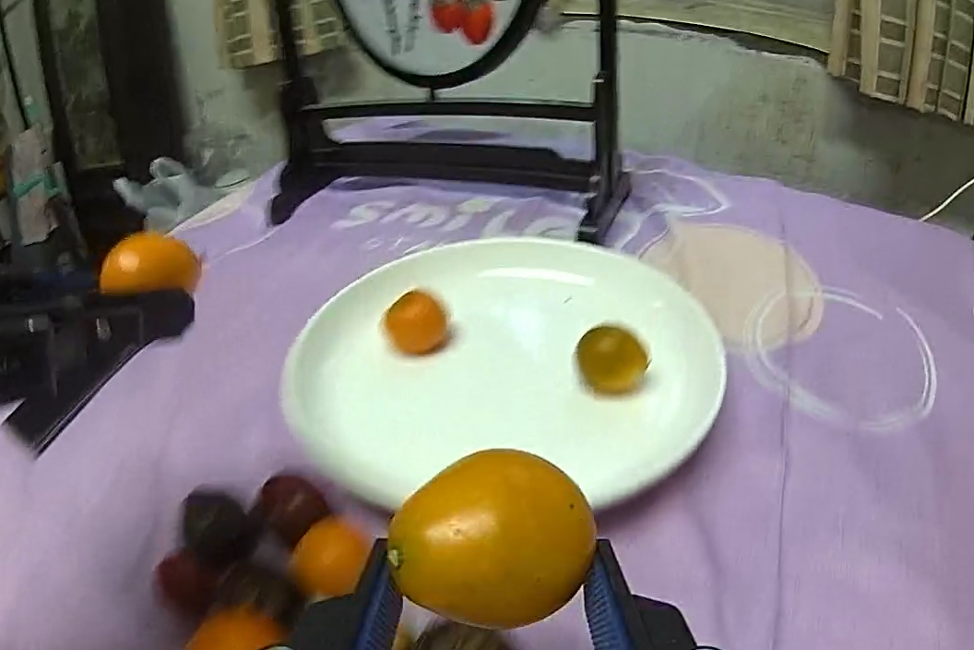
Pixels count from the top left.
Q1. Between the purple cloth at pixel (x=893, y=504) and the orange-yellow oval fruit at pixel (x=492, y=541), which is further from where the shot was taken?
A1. purple cloth

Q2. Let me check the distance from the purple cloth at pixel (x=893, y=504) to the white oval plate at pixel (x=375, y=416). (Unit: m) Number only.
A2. 0.301

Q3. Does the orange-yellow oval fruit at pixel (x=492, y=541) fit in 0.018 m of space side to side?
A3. No.

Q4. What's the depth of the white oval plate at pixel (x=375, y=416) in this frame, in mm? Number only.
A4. 328

